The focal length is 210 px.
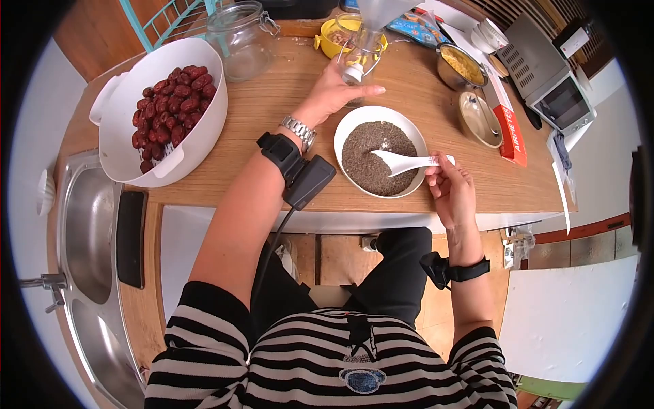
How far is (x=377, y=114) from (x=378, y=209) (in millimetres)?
150

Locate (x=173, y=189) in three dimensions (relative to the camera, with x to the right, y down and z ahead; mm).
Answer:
(-242, -13, 267)

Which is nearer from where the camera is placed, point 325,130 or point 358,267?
point 325,130

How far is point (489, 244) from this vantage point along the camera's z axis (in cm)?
118.8

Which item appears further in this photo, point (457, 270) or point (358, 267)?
point (358, 267)

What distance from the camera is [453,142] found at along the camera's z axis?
34.0 centimetres

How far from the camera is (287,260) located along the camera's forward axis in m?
0.870

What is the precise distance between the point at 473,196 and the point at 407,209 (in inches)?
4.06

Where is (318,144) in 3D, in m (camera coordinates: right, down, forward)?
(-0.012, -0.079, 0.305)

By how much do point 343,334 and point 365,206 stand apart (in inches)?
6.93

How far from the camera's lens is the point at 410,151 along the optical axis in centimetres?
30.6

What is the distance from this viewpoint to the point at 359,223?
1.013 m

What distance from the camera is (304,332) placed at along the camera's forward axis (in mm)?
209

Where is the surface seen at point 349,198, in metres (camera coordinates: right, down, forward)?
(0.032, 0.000, 0.294)

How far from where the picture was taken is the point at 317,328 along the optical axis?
0.712 ft

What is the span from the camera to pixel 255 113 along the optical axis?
30.7 centimetres

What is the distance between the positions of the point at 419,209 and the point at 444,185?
5.6cm

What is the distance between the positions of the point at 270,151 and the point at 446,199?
25.3 centimetres

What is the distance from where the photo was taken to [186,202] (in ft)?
0.879

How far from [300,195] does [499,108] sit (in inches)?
19.73
